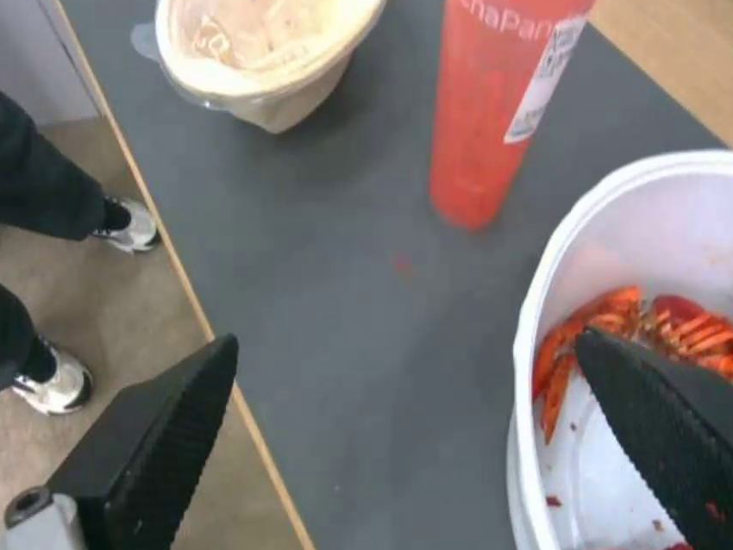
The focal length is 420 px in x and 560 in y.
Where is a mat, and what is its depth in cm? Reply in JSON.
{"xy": [345, 290], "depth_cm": 28.8}
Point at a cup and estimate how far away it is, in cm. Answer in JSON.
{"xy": [500, 90], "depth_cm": 21.4}
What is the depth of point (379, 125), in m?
0.341
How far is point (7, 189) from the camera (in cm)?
81.8
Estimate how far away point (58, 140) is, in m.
1.333
